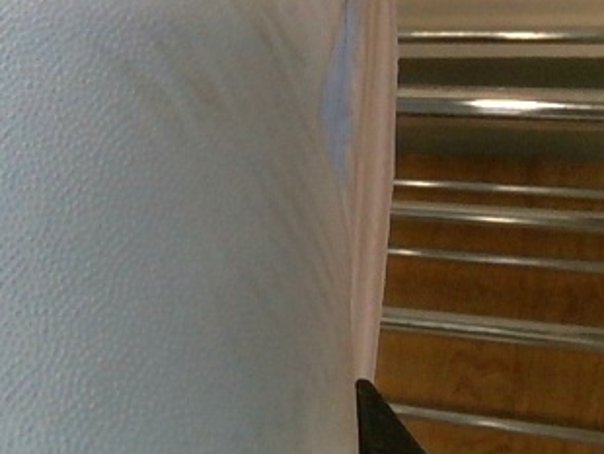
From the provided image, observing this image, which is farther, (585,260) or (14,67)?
(585,260)

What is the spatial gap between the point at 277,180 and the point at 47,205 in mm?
20

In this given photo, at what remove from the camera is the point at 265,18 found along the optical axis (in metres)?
0.071

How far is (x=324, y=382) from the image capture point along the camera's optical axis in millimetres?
76

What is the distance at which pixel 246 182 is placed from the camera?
0.069 m

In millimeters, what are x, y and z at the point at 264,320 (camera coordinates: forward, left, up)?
(70, 3, -8)

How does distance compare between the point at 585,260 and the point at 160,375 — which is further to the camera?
the point at 585,260

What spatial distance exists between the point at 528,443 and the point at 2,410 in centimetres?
52.4

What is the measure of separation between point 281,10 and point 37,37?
0.89 inches

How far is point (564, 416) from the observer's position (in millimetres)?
542

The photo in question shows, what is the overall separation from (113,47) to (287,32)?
0.017m

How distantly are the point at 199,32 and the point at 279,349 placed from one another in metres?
0.029

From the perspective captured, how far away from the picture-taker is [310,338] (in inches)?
2.95

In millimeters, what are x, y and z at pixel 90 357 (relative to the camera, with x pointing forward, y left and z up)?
(62, 17, -11)

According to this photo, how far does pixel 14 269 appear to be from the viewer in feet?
0.203

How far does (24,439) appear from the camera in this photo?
0.197ft

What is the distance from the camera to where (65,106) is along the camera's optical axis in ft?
0.207

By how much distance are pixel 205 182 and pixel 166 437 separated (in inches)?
0.86

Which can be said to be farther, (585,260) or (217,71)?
(585,260)

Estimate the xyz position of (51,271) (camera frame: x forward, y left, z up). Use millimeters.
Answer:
(62, 20, -4)

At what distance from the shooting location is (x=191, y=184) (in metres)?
0.066
